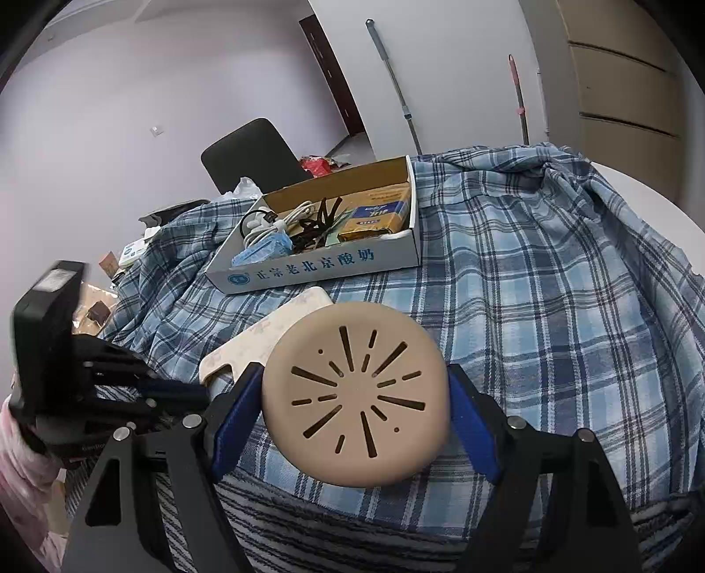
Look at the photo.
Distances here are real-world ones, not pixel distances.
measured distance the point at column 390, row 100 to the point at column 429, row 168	105.5 cm
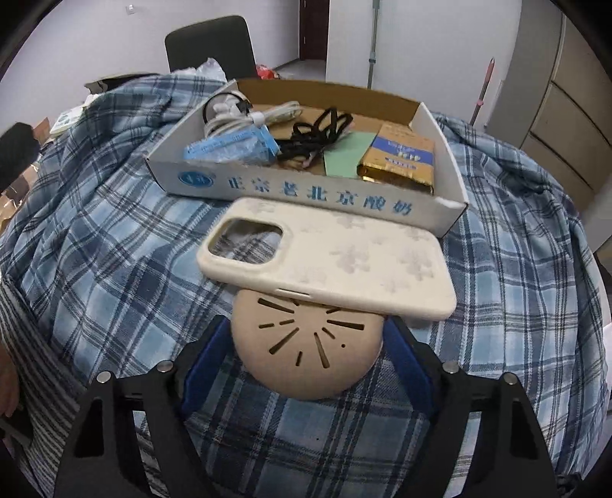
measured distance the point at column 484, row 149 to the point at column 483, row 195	8.2 cm
